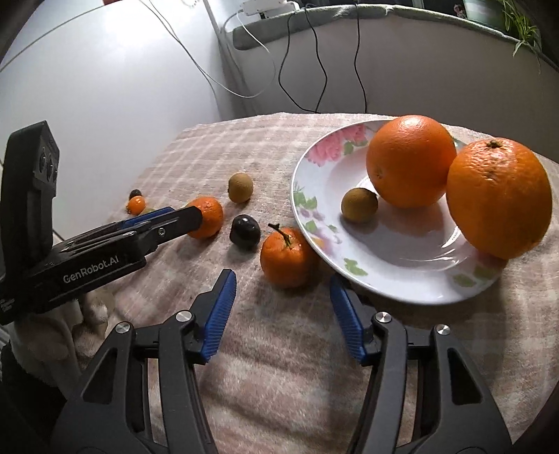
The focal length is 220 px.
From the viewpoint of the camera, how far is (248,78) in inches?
21.17

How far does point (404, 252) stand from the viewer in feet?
0.410

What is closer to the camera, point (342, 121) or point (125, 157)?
point (342, 121)

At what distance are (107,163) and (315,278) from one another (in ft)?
1.329

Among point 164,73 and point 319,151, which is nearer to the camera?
point 319,151

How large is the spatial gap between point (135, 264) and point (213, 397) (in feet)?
0.303

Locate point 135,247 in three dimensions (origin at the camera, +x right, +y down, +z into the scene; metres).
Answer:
(-0.073, 0.014, 0.090)

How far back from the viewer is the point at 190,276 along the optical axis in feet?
0.528

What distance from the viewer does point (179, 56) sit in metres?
0.364

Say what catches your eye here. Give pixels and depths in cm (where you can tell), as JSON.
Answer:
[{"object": "stemmed mandarin", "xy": [288, 257], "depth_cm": 11.9}, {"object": "dark fruit", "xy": [245, 232], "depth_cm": 15.8}, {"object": "small brown fruit", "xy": [359, 204], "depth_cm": 13.4}, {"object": "floral plate", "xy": [314, 196], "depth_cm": 15.1}, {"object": "white appliance", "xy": [105, 70]}]

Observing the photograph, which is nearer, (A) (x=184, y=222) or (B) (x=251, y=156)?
(A) (x=184, y=222)

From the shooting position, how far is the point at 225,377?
0.103 m

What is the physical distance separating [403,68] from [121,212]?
0.652m

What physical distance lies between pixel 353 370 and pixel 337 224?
9.2cm

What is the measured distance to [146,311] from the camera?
14.6cm

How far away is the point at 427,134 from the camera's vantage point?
4.00 inches

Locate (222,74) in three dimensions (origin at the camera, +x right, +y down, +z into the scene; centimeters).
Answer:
(-17.1, -42.7, 50.9)

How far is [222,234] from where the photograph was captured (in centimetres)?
18.4
